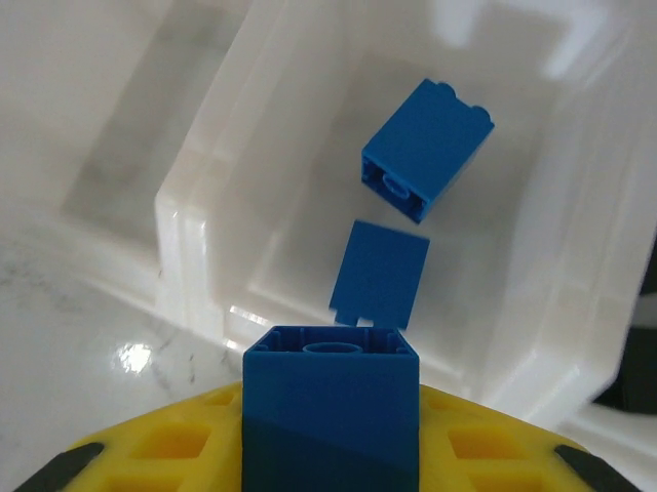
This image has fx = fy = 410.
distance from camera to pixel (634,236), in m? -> 0.111 m
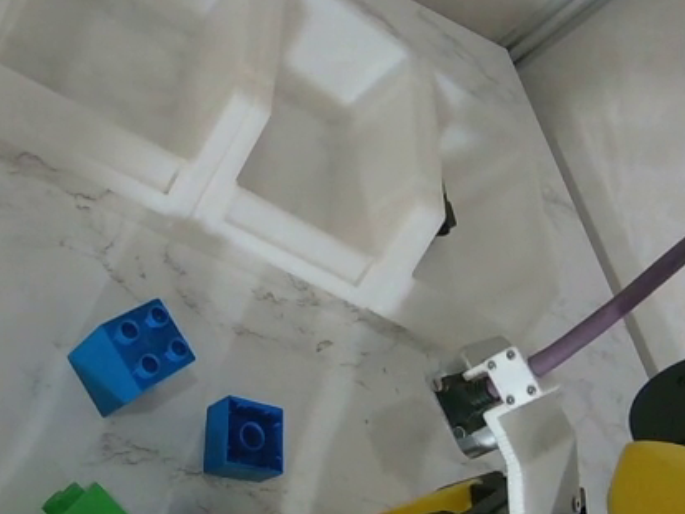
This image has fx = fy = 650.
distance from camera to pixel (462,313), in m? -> 0.409 m
